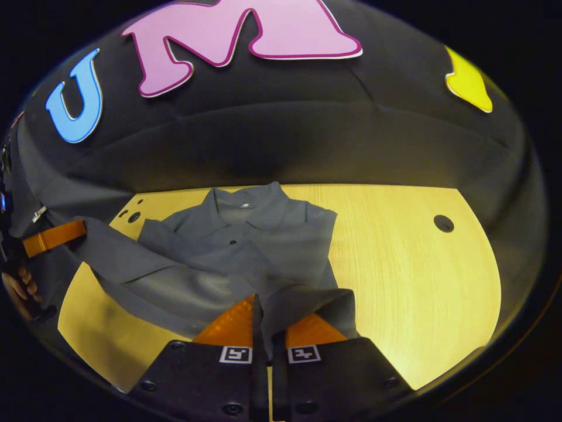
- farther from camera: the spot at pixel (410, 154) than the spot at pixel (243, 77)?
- yes
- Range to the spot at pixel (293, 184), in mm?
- roughly 475 millimetres
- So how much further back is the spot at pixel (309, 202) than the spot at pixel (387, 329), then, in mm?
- roughly 242 millimetres
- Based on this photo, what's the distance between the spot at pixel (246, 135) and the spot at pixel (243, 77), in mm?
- roughly 135 millimetres
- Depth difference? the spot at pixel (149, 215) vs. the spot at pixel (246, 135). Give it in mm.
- roughly 135 millimetres
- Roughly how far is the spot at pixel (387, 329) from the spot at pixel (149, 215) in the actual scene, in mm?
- roughly 640 millimetres
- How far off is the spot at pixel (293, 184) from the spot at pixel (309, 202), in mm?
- roughly 84 millimetres
